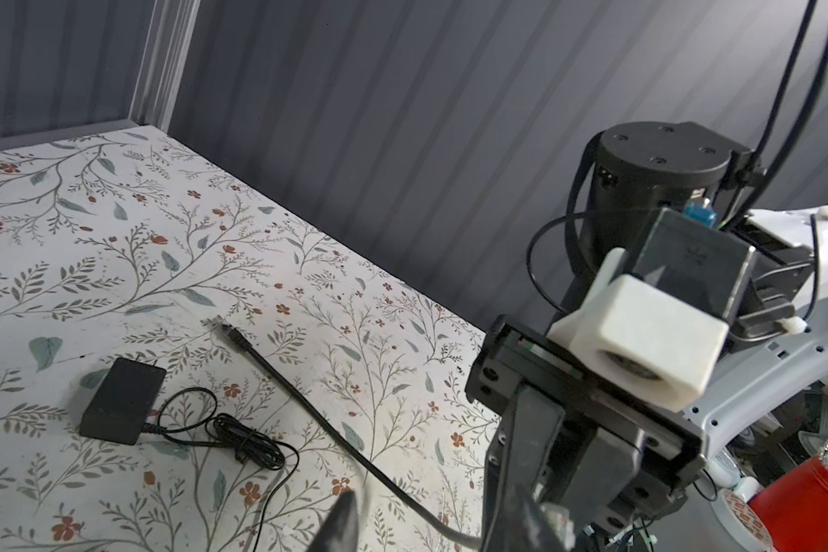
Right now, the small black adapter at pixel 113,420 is 28.7 centimeters from the gripper tips.
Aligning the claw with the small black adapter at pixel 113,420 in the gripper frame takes 21.5 centimeters to the left and 11.9 centimeters down.
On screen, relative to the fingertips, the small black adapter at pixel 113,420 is higher.
